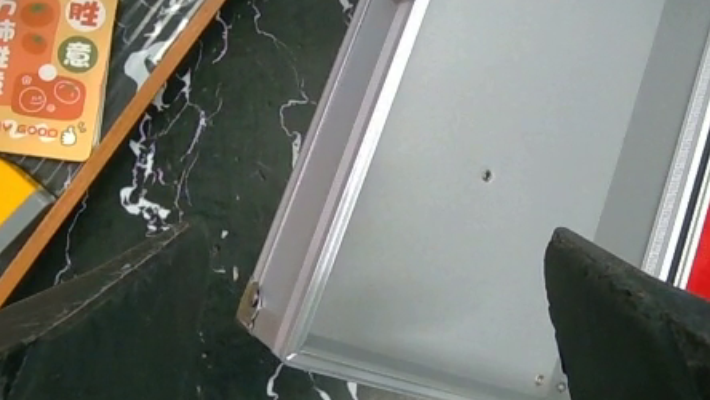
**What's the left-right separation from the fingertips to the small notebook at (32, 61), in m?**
0.200 left

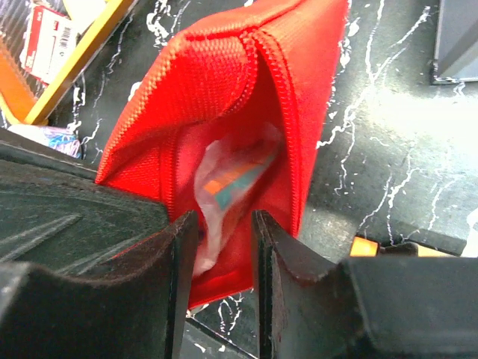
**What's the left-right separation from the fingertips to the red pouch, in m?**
0.013 right

